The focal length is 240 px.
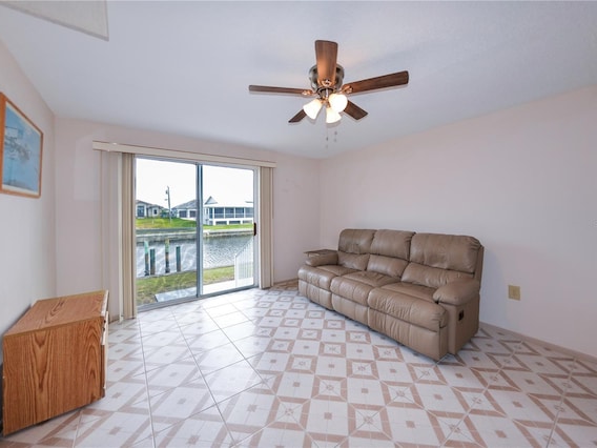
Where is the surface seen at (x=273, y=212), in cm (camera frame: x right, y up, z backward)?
(-44, 19, -428)

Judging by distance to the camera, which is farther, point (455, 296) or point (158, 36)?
point (455, 296)

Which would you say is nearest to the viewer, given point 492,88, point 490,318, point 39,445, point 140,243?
point 39,445

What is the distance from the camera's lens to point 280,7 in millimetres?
1288

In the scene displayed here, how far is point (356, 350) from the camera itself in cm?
232

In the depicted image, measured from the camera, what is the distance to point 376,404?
1.67 m

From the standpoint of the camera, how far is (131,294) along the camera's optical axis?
2.98 metres

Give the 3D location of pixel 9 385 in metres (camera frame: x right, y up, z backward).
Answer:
(-1.68, -0.94, -1.39)

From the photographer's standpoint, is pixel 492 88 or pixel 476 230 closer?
pixel 492 88

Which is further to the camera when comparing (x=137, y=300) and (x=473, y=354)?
(x=137, y=300)

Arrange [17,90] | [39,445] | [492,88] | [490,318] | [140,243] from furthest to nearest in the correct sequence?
[140,243] > [490,318] > [492,88] > [17,90] > [39,445]

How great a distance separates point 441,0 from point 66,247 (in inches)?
153

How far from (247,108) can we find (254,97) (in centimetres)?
27

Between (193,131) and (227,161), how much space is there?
2.11 feet

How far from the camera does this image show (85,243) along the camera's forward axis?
2778 millimetres

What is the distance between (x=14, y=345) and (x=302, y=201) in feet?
12.7

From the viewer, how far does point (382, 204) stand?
3.79m

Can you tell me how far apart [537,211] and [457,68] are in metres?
1.63

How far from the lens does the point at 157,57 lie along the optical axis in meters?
1.67

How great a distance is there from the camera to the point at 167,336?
2.57 m

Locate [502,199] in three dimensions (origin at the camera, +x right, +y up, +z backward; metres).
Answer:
(2.15, 0.26, -2.62)

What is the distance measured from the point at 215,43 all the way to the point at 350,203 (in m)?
3.20

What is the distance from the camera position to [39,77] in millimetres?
1868
